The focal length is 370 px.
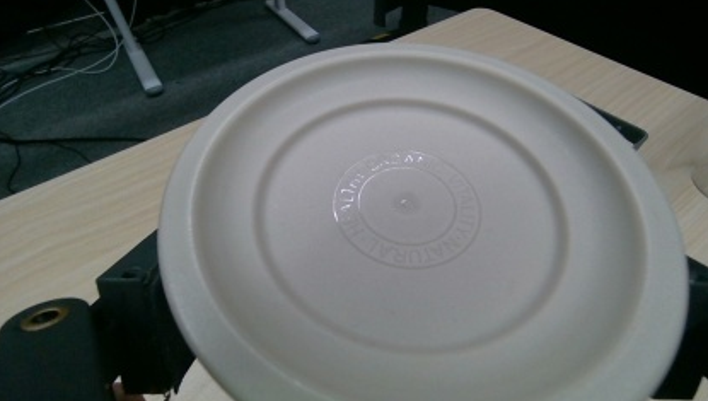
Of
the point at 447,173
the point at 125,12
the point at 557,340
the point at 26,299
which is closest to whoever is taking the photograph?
the point at 557,340

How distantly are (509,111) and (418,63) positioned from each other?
0.083ft

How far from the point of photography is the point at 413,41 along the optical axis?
0.502m

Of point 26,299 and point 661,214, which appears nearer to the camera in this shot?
point 661,214

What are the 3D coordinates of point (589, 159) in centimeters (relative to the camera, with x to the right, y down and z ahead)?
(5.1, -0.9, 8.0)

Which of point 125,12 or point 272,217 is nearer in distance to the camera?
point 272,217

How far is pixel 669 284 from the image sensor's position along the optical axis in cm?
6.2

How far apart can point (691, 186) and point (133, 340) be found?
0.432 m

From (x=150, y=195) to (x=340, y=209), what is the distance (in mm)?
309

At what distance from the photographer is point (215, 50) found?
5.745 feet

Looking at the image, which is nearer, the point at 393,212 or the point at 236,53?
the point at 393,212

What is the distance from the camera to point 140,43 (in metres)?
1.800

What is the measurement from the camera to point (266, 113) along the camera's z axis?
8.5 centimetres

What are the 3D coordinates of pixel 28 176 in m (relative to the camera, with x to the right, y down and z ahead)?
(-1.109, -0.081, 1.252)

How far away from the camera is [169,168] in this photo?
1.159 feet

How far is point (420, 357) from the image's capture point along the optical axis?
62 millimetres

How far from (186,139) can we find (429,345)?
37.8 cm

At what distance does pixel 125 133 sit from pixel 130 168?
4.041 ft

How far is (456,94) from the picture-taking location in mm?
92

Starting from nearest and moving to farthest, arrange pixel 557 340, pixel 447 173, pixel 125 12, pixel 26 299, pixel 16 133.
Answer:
pixel 557 340 < pixel 447 173 < pixel 26 299 < pixel 16 133 < pixel 125 12

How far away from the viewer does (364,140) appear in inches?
3.43

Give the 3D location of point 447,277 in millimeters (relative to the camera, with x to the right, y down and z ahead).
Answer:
(18, 15, 72)
